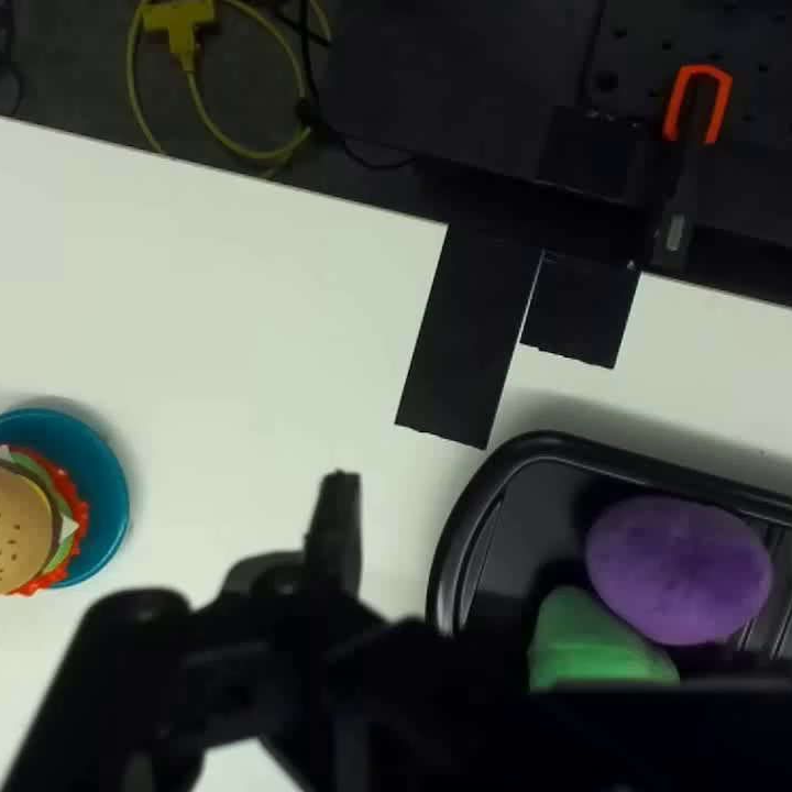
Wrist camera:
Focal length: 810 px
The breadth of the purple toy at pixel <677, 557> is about 8.1cm.
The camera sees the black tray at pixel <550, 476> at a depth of 41.9cm.
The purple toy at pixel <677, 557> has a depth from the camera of 36.2cm.
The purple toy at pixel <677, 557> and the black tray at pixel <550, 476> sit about 8.0cm from each other.
